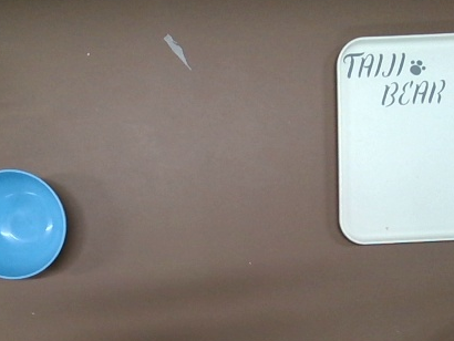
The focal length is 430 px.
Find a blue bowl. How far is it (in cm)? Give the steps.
Location: (10, 214)
Edge pixels: (11, 169), (11, 278)
Size in the image = 278 - 169 = 109 px
True size ≈ 13.5 cm
Distance from the camera = focal length * true size / size in the image = 430 * 13.5 / 109 = 53.3 cm
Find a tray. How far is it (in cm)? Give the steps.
Location: (433, 126)
Edge pixels: (432, 35), (435, 240)
Size in the image = sqrt((435 - 432)^2 + (240 - 35)^2) = 205 px
True size ≈ 26.5 cm
Distance from the camera = focal length * true size / size in the image = 430 * 26.5 / 205 = 55.6 cm
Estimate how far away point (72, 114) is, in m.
0.559
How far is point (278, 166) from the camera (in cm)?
56.2
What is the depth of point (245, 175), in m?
0.563
